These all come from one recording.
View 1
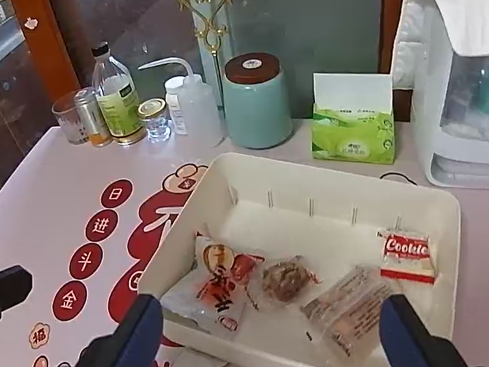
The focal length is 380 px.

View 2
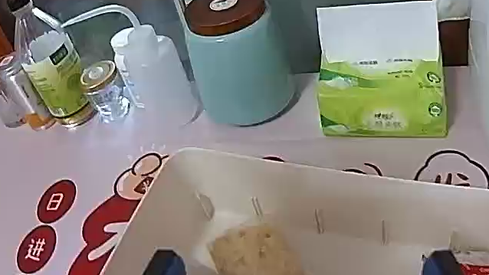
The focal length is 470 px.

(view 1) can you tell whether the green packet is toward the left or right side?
Right
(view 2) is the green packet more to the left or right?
Right
